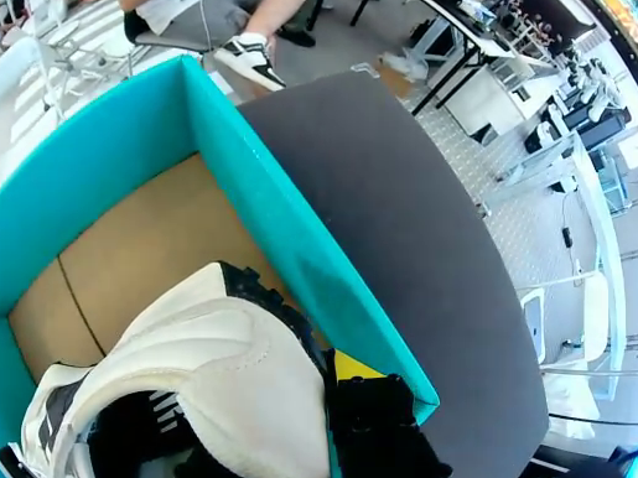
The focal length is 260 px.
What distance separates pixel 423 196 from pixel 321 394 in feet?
1.039

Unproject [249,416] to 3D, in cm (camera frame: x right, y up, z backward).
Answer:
(-2.0, -5.1, -6.0)

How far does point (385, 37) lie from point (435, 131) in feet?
3.740

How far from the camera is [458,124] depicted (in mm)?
1654

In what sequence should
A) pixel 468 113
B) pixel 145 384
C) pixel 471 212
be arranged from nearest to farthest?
1. pixel 145 384
2. pixel 471 212
3. pixel 468 113

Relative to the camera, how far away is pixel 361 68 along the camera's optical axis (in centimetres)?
38.2

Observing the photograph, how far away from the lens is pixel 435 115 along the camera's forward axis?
1.584 metres

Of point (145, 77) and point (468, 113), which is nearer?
point (145, 77)

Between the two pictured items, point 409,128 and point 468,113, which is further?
point 468,113

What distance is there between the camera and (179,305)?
10.1 cm

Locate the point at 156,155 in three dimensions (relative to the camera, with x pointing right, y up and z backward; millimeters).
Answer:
(-159, 85, -212)

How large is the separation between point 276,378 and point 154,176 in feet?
0.843

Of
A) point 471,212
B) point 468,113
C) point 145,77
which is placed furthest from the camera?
point 468,113

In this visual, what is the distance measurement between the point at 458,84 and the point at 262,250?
6.059ft

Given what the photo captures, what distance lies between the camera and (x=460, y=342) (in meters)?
0.303

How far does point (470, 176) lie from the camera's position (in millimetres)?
1526

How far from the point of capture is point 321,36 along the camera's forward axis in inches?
59.96

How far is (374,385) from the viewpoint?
0.078 m

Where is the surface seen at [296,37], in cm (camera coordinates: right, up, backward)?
(-14.2, 137.8, -138.3)

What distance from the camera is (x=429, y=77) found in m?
1.729

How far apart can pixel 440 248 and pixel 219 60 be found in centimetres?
79.1

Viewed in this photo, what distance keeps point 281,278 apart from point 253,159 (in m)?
0.140

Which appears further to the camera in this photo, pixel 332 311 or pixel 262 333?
pixel 332 311
